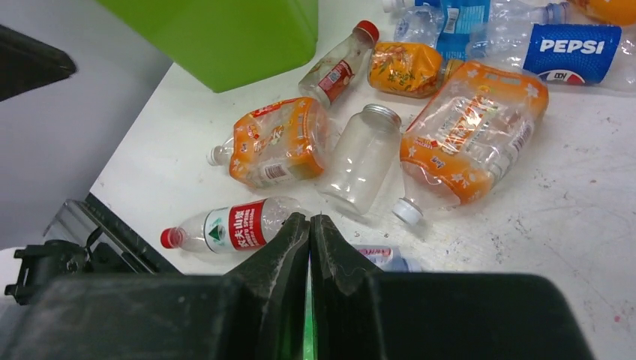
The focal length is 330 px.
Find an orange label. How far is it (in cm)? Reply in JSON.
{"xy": [405, 61], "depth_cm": 41.7}
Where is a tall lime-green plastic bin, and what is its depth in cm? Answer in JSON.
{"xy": [237, 40], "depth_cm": 50.7}
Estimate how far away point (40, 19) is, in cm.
57.8
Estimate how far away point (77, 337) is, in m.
0.03
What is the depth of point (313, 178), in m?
0.47
